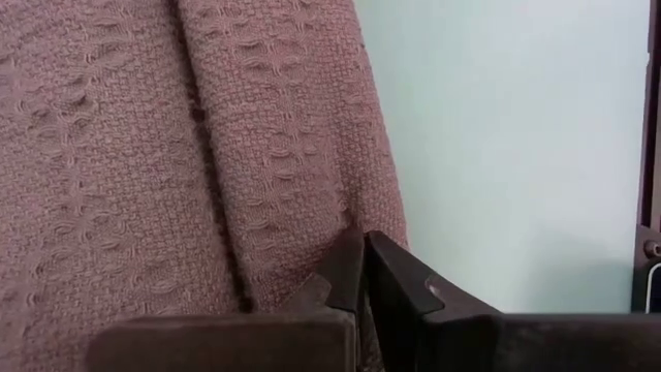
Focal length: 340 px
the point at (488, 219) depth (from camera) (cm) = 14.8
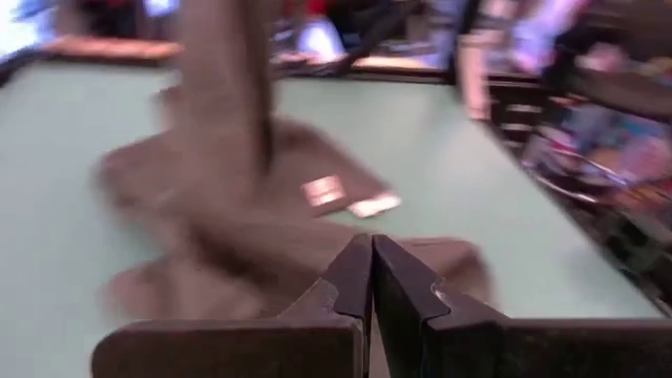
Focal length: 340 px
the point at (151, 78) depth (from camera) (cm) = 55.2
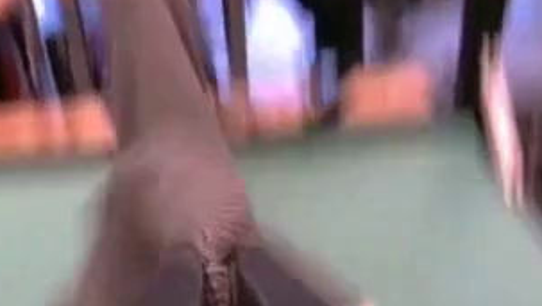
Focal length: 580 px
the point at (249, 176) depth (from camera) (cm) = 74.3
